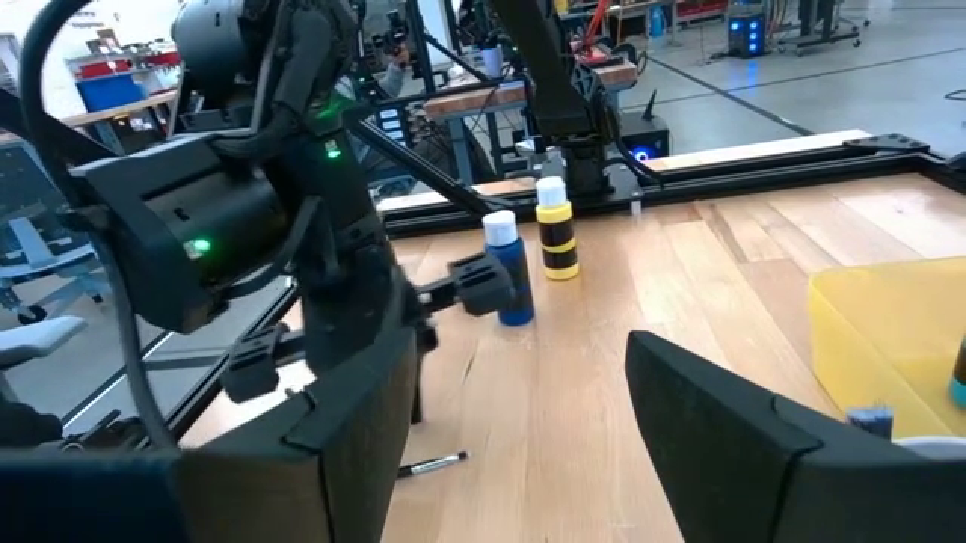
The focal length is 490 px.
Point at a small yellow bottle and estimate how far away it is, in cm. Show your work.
Pixel: (554, 210)
Opposite edges: (549, 179), (564, 279)
Span in the image = sqrt((564 - 549)^2 + (279 - 179)^2) = 101 px
Physical span: about 10.1 cm
Distance from the camera = focal length * physical span / span in the image = 490 * 10.1 / 101 = 49.0 cm
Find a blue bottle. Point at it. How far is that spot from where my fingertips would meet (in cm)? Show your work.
Where the fingertips would meet: at (528, 350), depth: about 10.9 cm
Blue bottle: at (504, 243), depth: about 40.6 cm
Forward = object depth - fingertip depth = 40.6 - 10.9 = 29.7 cm
Right of the fingertips: about 0.9 cm
Down from the fingertips: about -3.8 cm
Distance = sqrt(forward^2 + right^2 + down^2) = sqrt(29.7^2 + 0.9^2 + (-3.8)^2) = 30.0 cm
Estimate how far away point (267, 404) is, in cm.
40.9
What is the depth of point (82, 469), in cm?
3.4
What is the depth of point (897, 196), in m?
0.508
